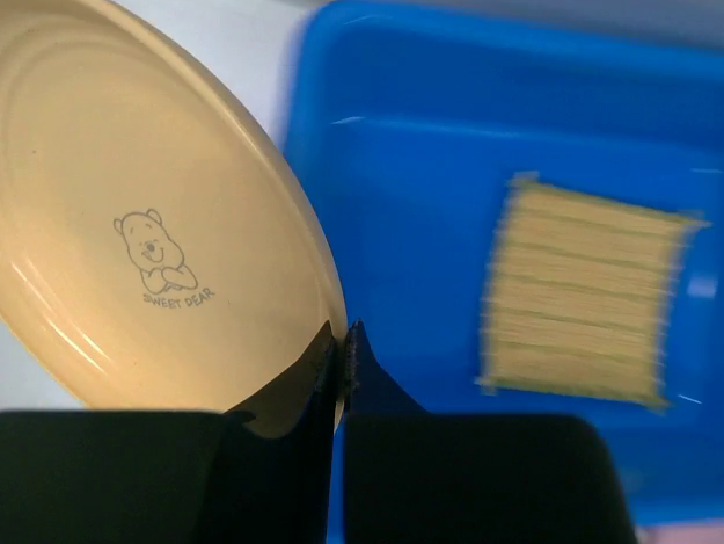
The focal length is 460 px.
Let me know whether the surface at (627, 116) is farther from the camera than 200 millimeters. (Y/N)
Y

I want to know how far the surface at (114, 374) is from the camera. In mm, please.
194 millimeters, roughly.

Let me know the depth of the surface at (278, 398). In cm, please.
8.3 centimeters, roughly.

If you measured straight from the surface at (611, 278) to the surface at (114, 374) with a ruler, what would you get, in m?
The distance is about 0.462 meters.

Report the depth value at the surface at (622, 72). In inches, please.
About 12.8 inches.

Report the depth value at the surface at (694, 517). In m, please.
That's 0.357 meters.

